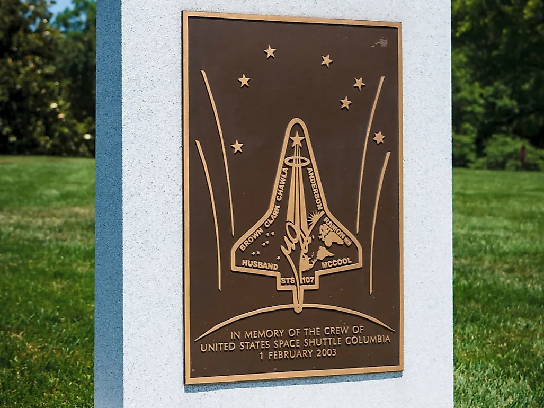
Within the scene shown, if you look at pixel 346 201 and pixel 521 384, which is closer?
pixel 346 201

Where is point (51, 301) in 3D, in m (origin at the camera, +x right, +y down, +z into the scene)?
(-2.51, 1.11, 8.33)

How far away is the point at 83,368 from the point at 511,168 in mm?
32913

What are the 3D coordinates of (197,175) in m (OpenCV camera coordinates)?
(-0.39, -0.15, 3.89)

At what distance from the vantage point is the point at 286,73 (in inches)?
157

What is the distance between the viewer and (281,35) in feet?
13.1

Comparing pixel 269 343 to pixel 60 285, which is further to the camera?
pixel 60 285

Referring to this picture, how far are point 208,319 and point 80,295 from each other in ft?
16.7

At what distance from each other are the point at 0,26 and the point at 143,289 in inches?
952

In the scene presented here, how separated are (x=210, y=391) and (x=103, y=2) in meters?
2.24

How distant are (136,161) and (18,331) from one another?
14.3ft

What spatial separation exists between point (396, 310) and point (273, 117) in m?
1.29

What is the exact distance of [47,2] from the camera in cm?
2766

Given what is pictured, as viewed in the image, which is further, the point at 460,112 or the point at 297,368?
the point at 460,112

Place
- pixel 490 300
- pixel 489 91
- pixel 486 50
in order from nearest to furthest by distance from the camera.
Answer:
pixel 490 300, pixel 486 50, pixel 489 91

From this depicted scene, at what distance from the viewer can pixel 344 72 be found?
4.07m

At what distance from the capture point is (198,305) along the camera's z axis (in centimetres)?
388

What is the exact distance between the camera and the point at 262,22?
3.97 meters

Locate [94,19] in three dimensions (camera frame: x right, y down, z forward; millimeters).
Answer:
(-10981, -11392, 45443)

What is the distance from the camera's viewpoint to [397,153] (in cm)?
413

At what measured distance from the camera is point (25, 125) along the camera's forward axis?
85.2ft

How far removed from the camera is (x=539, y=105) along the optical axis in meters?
27.9

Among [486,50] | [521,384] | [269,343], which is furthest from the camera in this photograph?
[486,50]
